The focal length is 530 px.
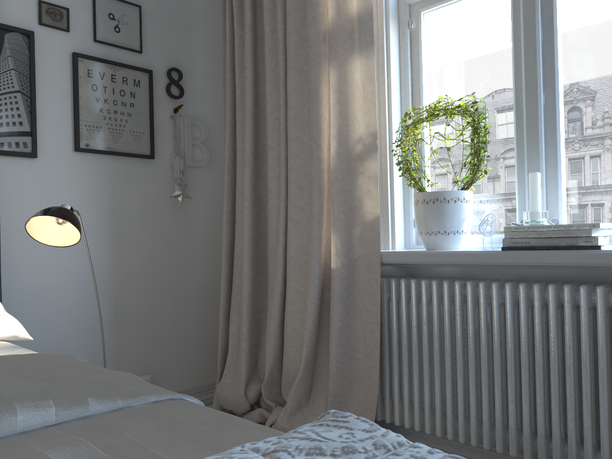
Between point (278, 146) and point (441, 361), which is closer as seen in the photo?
point (441, 361)

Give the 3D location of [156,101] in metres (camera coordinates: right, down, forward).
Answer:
(-0.71, -0.65, 2.51)

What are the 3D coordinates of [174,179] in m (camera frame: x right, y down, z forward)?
(-0.64, -0.29, 2.57)

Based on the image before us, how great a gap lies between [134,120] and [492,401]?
6.18 feet

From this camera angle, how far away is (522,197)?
1.86m

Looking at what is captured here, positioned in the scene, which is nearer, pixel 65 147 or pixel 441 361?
pixel 441 361

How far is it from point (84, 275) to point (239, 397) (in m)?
0.84

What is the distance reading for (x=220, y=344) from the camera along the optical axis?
236cm

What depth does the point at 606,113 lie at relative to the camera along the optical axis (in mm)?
1692

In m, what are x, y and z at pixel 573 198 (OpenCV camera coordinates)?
(0.89, -0.13, 1.77)

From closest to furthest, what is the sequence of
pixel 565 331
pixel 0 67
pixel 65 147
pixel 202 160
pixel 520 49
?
pixel 565 331 < pixel 520 49 < pixel 0 67 < pixel 65 147 < pixel 202 160

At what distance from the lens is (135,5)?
2.43 m

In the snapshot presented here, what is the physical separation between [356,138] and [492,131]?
0.50m

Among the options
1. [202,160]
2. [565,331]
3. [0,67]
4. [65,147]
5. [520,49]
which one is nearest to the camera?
[565,331]

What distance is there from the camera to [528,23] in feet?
5.93

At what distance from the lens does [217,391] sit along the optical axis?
230cm

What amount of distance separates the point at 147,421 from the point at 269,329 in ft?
4.63

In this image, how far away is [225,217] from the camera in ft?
7.84

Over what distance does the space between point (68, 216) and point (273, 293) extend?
881 millimetres

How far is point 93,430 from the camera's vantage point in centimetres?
73

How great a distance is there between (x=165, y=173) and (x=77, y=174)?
42 centimetres

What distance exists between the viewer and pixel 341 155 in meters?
1.97
